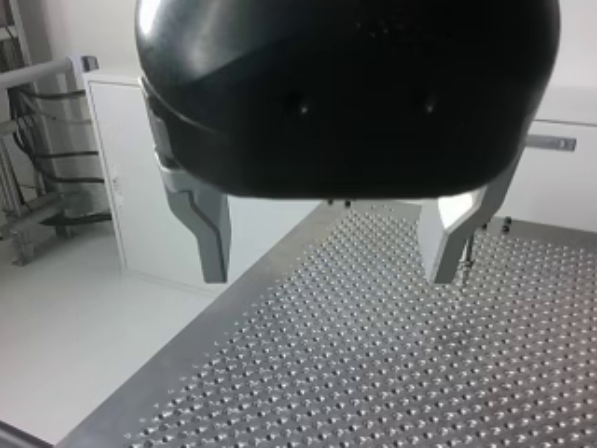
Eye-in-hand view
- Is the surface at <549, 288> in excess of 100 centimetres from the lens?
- No
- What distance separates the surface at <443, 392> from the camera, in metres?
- It's about 0.530 metres away.
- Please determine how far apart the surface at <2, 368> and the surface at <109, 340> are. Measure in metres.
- Looks like 0.298 metres.
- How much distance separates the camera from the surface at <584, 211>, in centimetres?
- Around 123.3 centimetres.
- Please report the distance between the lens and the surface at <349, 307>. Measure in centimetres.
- It's roughly 65.6 centimetres from the lens.
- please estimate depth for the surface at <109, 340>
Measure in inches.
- The surface at <109, 340> sits about 67.4 inches away.
